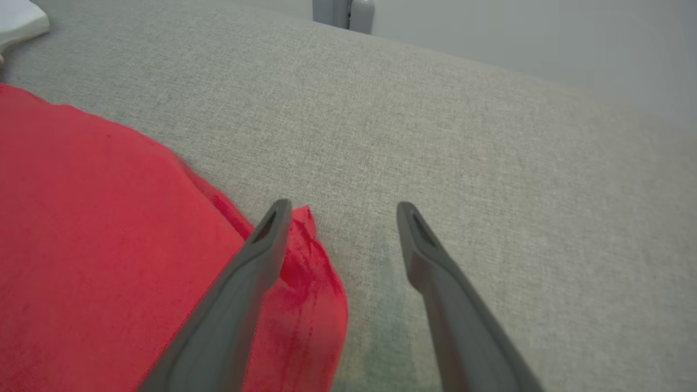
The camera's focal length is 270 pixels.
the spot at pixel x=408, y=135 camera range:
6.5 inches
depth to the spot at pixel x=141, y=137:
5.4 inches
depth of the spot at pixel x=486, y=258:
5.4 inches
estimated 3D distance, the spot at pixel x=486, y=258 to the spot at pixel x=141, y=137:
7.5 inches
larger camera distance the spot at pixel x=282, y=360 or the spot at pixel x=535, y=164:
the spot at pixel x=535, y=164
